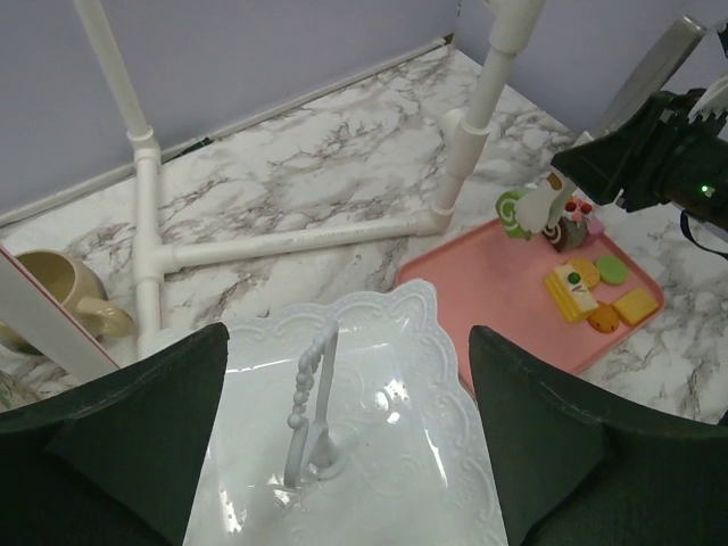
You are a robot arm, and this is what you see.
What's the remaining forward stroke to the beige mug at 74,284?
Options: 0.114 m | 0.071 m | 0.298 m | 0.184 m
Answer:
0.184 m
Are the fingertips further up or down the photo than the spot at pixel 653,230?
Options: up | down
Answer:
down
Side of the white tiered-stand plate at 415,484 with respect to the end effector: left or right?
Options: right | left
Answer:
right
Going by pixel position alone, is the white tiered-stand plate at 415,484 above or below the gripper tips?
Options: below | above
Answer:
below
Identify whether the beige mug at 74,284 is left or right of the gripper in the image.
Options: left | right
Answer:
left
